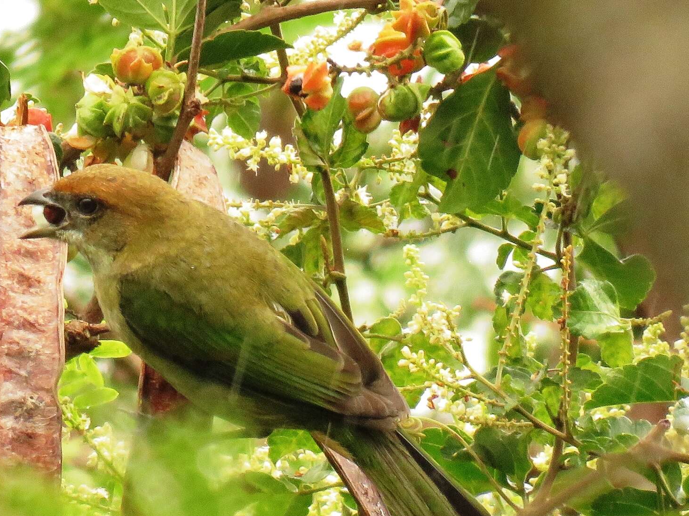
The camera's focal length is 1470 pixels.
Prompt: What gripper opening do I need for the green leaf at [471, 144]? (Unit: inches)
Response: 1.1 inches

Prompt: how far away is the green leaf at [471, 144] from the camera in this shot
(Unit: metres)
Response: 0.399 metres

